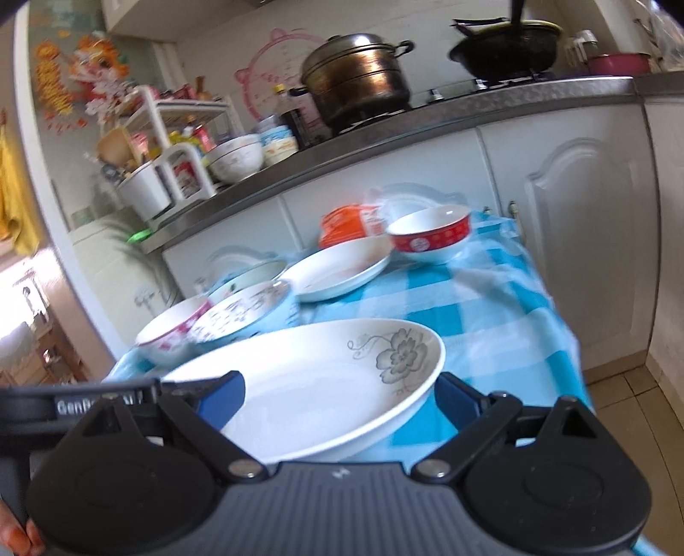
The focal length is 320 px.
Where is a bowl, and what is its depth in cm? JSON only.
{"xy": [431, 236], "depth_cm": 34.6}
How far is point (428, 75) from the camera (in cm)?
81.2
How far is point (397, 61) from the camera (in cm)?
61.5
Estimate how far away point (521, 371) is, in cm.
18.6
